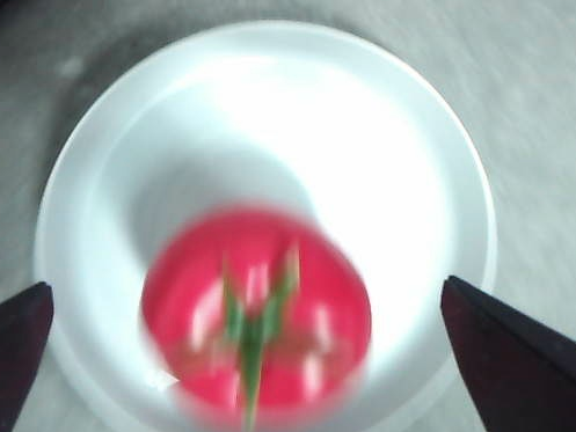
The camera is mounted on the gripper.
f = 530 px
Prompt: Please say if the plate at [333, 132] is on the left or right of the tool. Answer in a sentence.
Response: In this image, the plate at [333, 132] sits on the gripper's right.

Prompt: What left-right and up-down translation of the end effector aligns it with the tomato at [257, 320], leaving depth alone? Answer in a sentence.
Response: For the TCP to aim directly at the tomato at [257, 320], the required in-plane correction is 0.00 metres right and 0.03 metres down.

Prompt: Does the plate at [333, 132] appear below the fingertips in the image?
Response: No.

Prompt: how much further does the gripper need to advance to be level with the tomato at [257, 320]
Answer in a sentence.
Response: The approach-axis offset between the TCP and the tomato at [257, 320] is 0.03 metres.

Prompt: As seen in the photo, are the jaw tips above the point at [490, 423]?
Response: Yes.

